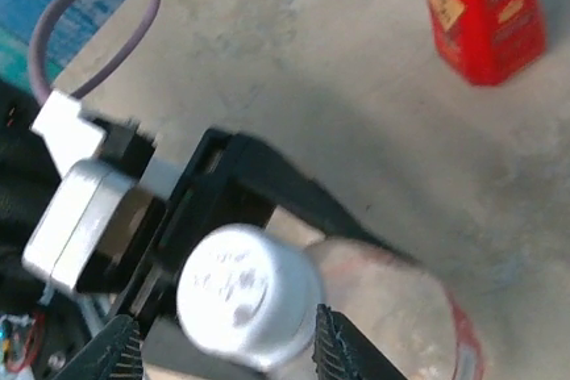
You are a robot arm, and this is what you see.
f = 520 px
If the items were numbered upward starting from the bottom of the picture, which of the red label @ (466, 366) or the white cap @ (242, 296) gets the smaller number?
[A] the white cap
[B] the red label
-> B
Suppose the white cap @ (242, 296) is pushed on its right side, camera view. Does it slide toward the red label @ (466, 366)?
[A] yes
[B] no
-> B
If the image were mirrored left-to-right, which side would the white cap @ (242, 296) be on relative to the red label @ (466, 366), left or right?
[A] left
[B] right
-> B
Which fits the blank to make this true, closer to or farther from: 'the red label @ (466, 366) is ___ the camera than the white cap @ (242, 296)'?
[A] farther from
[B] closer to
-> A
